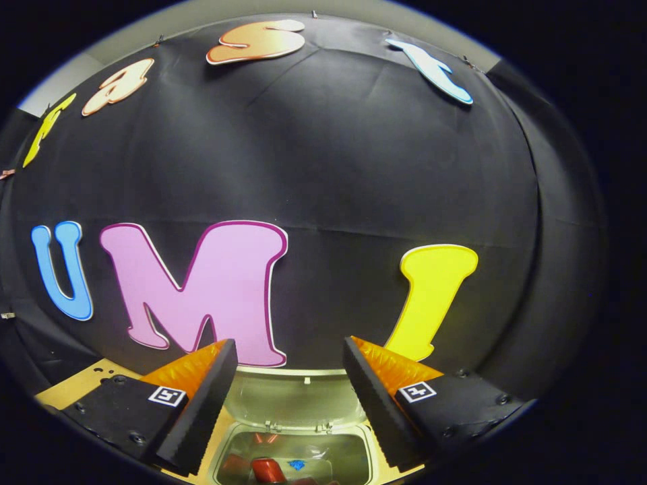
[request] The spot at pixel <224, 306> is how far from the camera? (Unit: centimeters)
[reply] 28.0 cm
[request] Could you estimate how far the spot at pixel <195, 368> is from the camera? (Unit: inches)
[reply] 3.2 in
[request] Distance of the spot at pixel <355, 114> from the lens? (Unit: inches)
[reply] 10.1 in
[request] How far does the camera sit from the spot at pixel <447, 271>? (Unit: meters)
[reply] 0.302 m
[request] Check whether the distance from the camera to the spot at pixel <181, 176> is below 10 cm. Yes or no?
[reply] no
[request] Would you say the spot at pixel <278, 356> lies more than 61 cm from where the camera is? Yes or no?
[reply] no
